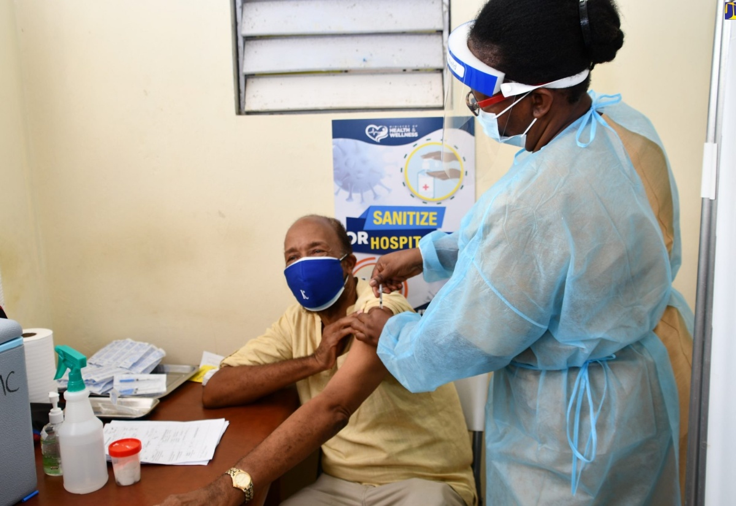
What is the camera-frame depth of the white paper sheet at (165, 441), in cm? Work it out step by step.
Edge pixels: (104, 443), (220, 440)
Physical span parallel to the image plane: about 30.5 cm
Apparent span = sqrt((220 - 104)^2 + (443 - 440)^2) = 116 px
Focal length: about 560 px
Distance = focal length * physical span / apparent span = 560 * 30.5 / 116 = 147.2 cm
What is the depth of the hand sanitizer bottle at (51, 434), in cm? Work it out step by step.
Edge pixels: (52, 391), (51, 475)
Physical span parallel to the image plane: about 19.0 cm
Apparent span = sqrt((52 - 51)^2 + (475 - 391)^2) = 84 px
Distance = focal length * physical span / apparent span = 560 * 19.0 / 84 = 126.7 cm
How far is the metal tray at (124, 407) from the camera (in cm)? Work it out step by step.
Edge pixels: (90, 402), (159, 402)
Physical span parallel to the image plane: about 20.3 cm
Apparent span = 159 - 90 = 69 px
Distance = focal length * physical span / apparent span = 560 * 20.3 / 69 = 164.8 cm
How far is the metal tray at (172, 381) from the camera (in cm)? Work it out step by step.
Edge pixels: (139, 396), (198, 367)
Physical span parallel to the image plane: about 23.8 cm
Apparent span = sqrt((198 - 139)^2 + (396 - 367)^2) = 66 px
Distance = focal length * physical span / apparent span = 560 * 23.8 / 66 = 201.9 cm
